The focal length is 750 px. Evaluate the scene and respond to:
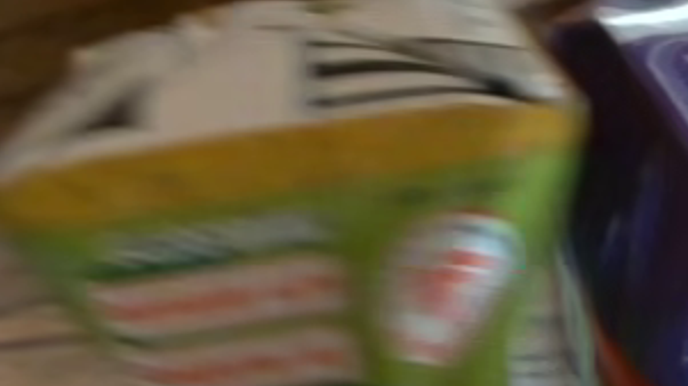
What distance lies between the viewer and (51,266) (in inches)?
2.64

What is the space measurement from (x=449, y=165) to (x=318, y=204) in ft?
0.037

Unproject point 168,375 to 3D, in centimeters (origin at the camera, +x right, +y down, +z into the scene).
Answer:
(-1.6, 1.7, 6.8)

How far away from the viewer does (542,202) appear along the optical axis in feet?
0.214

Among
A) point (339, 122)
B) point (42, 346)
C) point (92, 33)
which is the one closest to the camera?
point (339, 122)

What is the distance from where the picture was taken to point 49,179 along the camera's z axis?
64 millimetres

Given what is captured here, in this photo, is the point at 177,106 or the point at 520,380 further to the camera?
the point at 520,380

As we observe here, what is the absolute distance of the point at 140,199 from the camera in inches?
2.47

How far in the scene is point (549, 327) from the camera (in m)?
0.120

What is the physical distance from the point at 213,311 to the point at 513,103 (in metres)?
0.031

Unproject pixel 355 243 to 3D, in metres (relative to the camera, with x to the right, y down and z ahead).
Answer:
(0.001, 0.004, 0.063)

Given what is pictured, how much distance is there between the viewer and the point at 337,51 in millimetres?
73

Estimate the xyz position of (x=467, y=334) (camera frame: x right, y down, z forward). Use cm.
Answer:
(1.1, 1.3, 6.7)

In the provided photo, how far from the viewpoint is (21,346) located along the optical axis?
0.122m

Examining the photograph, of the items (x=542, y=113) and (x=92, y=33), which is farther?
(x=92, y=33)

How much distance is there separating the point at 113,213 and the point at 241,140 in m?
0.012

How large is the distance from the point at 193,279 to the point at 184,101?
0.64 inches

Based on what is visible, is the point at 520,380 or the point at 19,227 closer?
the point at 19,227

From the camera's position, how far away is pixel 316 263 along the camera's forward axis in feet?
0.208

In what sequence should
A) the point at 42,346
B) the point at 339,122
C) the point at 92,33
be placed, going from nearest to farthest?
the point at 339,122
the point at 92,33
the point at 42,346

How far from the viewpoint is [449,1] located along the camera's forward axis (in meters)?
0.091

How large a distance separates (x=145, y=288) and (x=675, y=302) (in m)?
0.048
